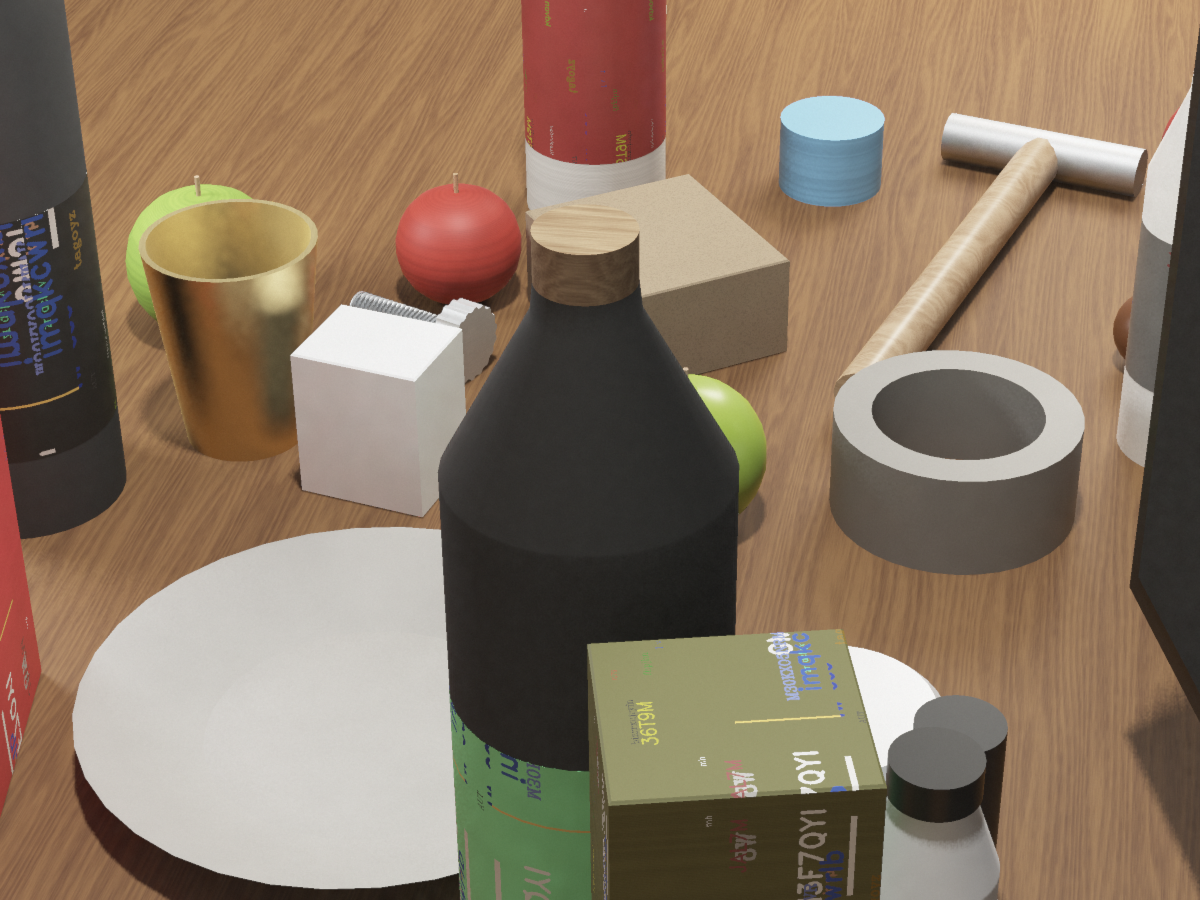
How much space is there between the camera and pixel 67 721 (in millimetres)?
1017

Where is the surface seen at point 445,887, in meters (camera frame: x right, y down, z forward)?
(-0.057, 0.160, 0.933)

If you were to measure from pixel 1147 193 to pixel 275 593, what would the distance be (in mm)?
415

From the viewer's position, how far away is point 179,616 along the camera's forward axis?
1044 mm

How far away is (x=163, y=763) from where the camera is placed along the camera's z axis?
3.211 ft

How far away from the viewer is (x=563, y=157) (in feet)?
4.41

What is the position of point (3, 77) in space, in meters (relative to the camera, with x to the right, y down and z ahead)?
(-0.238, -0.148, 1.014)

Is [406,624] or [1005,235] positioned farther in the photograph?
[1005,235]

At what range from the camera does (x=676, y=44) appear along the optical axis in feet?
5.16

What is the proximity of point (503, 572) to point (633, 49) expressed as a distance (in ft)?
2.12

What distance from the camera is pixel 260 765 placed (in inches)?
38.82

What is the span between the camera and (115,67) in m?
1.55

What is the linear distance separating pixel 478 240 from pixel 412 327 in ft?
0.46

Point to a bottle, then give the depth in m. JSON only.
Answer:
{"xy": [570, 547], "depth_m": 0.705}

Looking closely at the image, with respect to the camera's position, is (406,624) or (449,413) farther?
(449,413)

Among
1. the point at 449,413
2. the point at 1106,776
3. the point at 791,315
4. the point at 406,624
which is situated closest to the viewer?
the point at 1106,776

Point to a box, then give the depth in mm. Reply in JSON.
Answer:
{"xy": [377, 407], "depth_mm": 1113}

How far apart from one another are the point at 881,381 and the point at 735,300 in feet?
0.37

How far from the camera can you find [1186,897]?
0.92 metres
